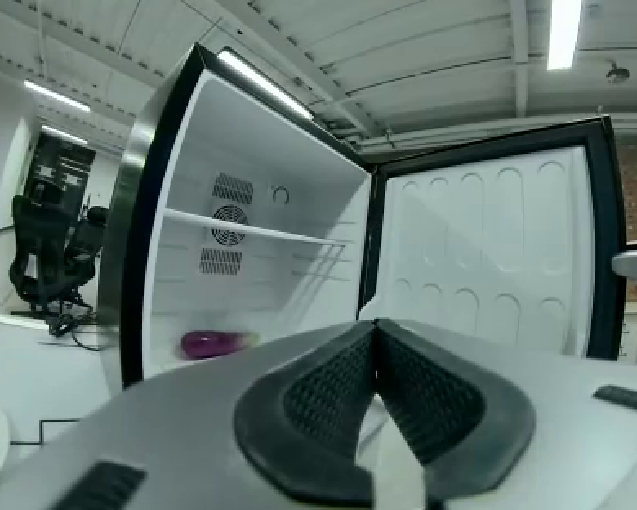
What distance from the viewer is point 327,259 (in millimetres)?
555

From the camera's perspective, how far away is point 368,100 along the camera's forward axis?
253.9cm

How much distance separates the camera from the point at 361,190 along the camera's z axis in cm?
50.7

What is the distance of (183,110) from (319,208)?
0.387m

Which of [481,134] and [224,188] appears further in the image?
[481,134]

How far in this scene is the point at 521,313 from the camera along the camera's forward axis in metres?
0.289

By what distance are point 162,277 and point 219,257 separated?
0.117m

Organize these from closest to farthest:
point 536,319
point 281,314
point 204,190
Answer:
point 536,319 → point 204,190 → point 281,314

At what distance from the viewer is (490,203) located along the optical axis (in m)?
0.325

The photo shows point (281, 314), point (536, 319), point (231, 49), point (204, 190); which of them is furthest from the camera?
point (231, 49)

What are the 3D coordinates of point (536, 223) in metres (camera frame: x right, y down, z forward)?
(0.314, -0.033, 0.274)

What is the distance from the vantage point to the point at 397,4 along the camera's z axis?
3.836 feet

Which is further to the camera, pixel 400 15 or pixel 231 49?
pixel 231 49

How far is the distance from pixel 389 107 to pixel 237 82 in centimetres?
298.5

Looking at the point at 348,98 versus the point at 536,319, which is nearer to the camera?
the point at 536,319

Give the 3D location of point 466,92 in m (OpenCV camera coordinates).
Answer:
(1.528, -1.694, 1.930)

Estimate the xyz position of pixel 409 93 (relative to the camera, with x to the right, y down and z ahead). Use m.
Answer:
(0.968, -1.788, 2.245)

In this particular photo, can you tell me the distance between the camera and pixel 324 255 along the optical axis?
56.2 cm

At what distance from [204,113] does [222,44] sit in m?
2.667

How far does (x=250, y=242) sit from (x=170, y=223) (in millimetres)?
176

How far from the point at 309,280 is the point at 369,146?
293.3 centimetres

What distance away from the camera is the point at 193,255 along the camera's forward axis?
1.522 ft

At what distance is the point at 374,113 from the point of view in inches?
110.48
